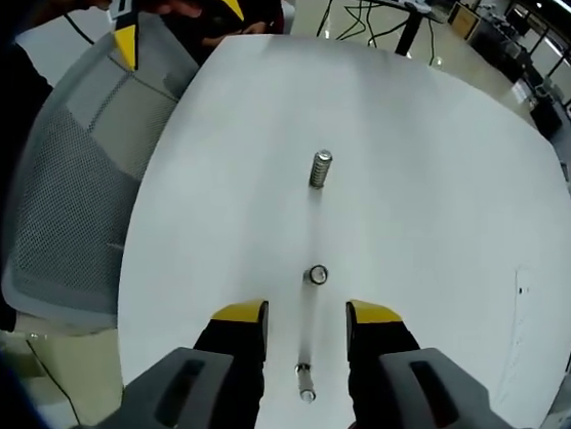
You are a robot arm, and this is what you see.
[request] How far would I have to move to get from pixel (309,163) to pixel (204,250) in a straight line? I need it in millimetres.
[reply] Approximately 148 millimetres.
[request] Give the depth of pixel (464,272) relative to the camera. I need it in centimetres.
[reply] About 19.6 centimetres.
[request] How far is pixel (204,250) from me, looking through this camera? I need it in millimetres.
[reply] Looks like 211 millimetres.
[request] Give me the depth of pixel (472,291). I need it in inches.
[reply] Pixel (472,291) sits about 7.4 inches away.
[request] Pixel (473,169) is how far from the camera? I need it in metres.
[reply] Its depth is about 0.242 metres.
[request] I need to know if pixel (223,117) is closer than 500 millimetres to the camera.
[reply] yes
